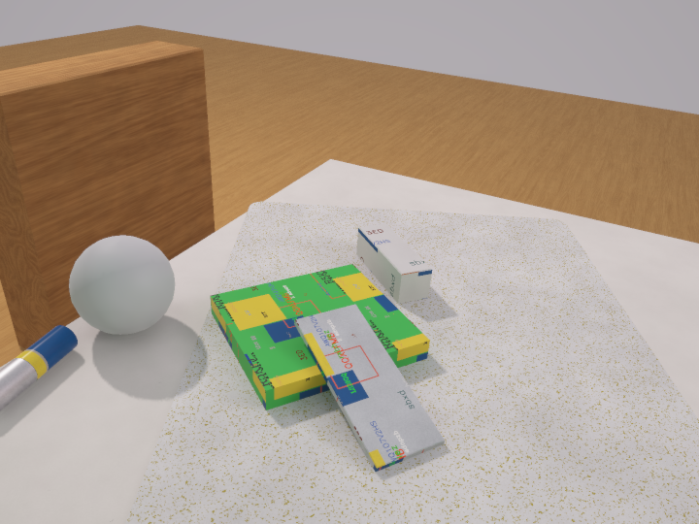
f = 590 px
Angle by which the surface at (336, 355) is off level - 13 deg
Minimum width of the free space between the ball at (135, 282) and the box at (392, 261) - 16.0 cm
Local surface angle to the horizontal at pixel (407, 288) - 90 deg
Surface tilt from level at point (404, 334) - 0 deg
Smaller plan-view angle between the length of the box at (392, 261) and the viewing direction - 25 deg
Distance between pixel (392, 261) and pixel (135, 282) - 19.0 cm
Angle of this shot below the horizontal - 30 deg
